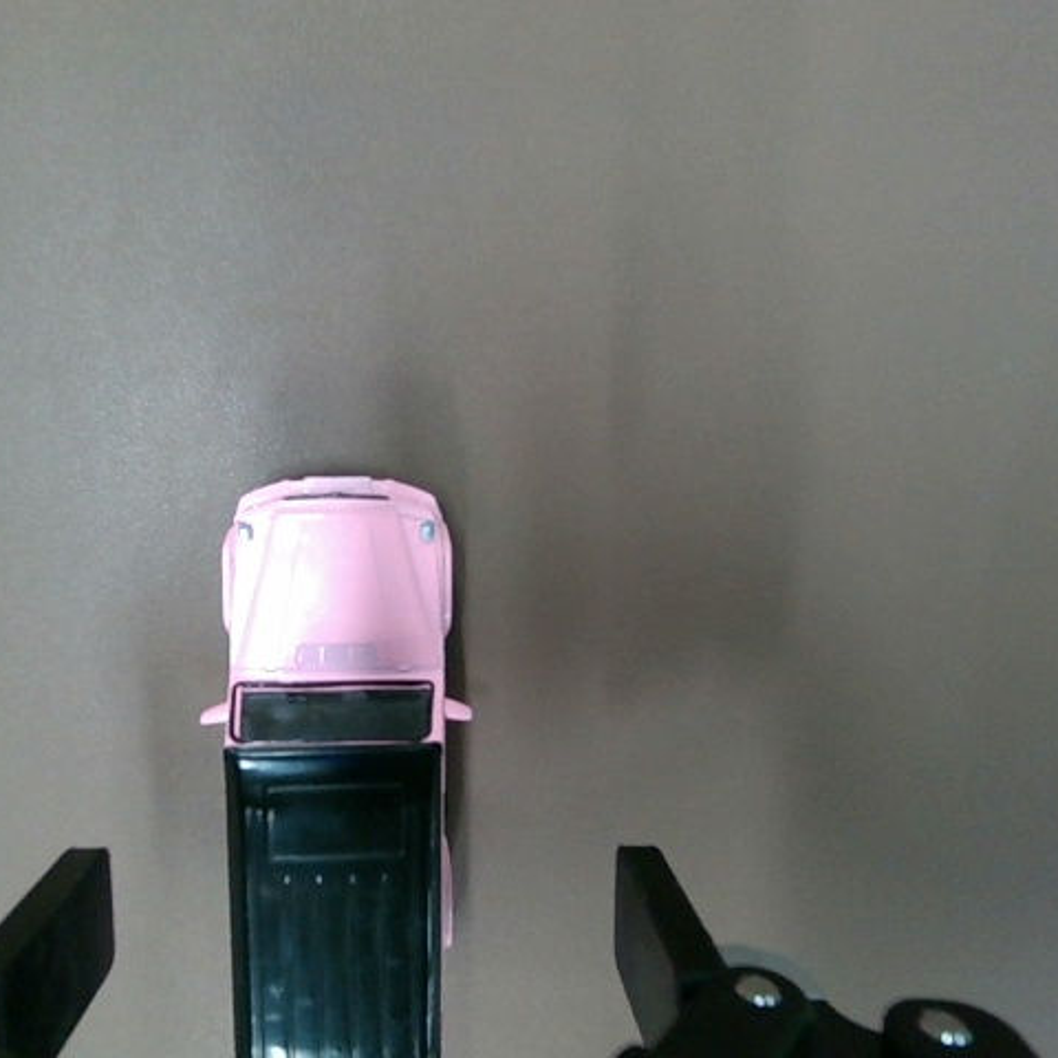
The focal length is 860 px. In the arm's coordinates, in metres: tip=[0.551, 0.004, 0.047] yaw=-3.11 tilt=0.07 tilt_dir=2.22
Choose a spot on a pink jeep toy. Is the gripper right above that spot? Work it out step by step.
Pink jeep toy: at (333, 660)
Spot straight below the gripper: (365, 861)
Gap right in the picture: about -0.006 m
Gap up in the picture: about 0.035 m
Picture right, in the arm's axes = (cos(yaw), sin(yaw)) = (cos(-3.11), sin(-3.11)) = (-1.000, -0.032)
Picture up, in the arm's axes = (-sin(yaw), cos(yaw)) = (0.032, -1.000)
Move = gap right * picture right + gap up * picture up = -0.006 * (-1.000, -0.032) + 0.035 * (0.032, -1.000) = (0.007, -0.035) m
Target = tip + move = (0.551, 0.004) + (0.007, -0.035) = (0.558, -0.031) m
Distance to move = sqrt(0.007^2 + (-0.035)^2) = 0.036 m
Lined up (within 0.02 m)? 0.036 >= 0.02, so no
